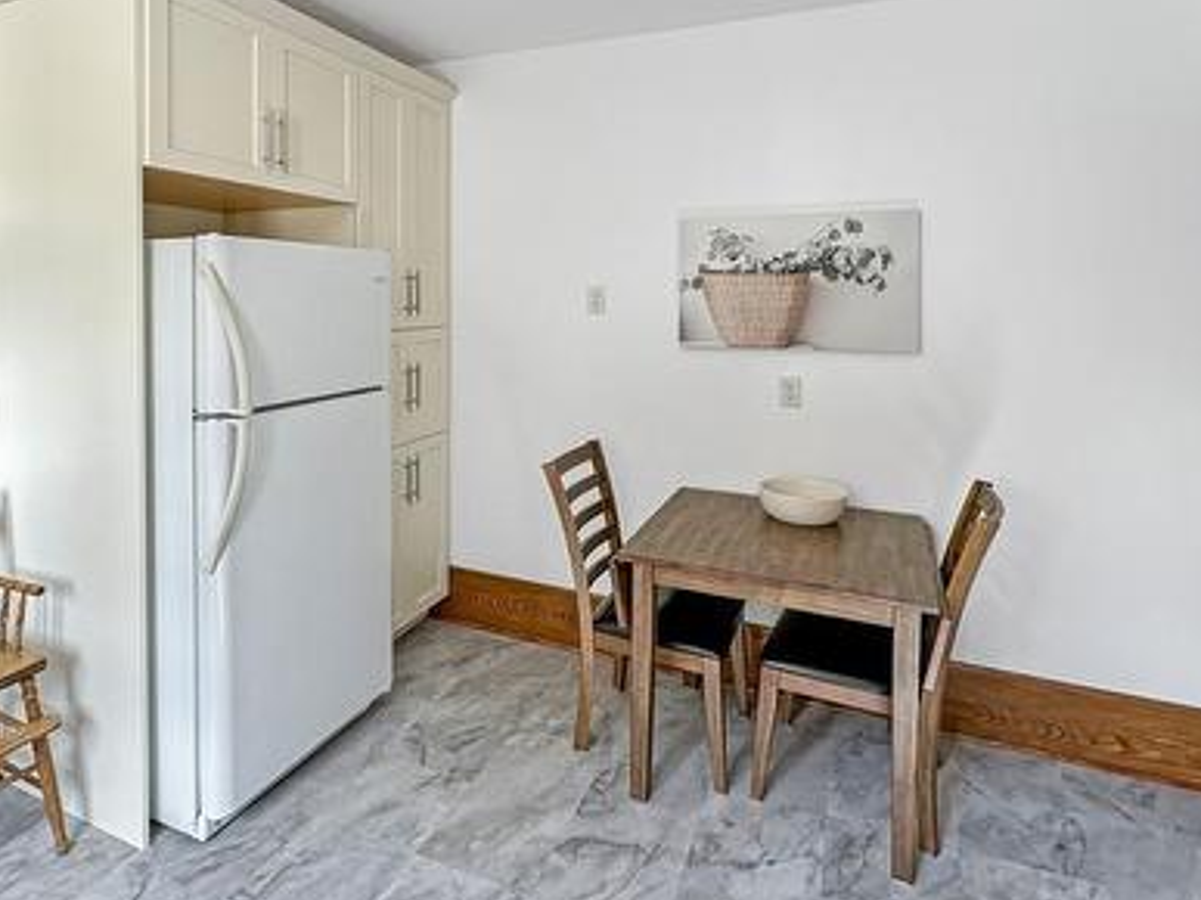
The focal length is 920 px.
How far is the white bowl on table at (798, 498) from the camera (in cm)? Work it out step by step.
Opposite edges: (759, 500), (849, 500)
Physical size ≈ 28.0 cm
Size in the image = 849 - 759 = 90 px
Distance = focal length * physical size / size in the image = 920 * 28.0 / 90 = 286.2 cm
